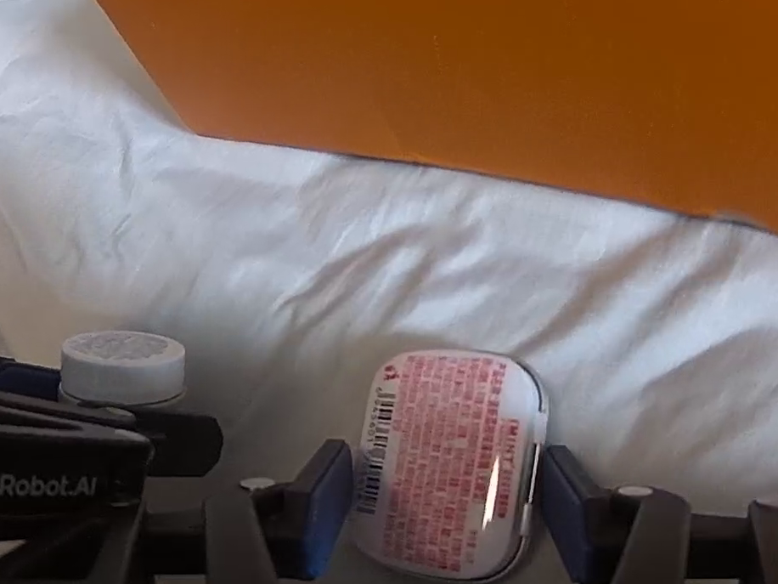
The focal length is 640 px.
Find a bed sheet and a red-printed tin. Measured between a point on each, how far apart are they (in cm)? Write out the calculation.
Bed sheet: pixel (118, 213), depth ≈ 24.9 cm
Red-printed tin: pixel (449, 468), depth ≈ 13.2 cm
Difference across the image ≈ 16.2 cm
Depth difference = 24.9 − 13.2 = 11.7 cm
Distance = √(difference across the image² + depth difference²) = √(16.2² + 11.7²) = 20.0 cm
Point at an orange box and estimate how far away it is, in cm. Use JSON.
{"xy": [568, 18], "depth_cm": 13.7}
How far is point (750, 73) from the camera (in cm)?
12.9
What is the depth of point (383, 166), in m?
0.225
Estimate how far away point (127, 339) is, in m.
0.175
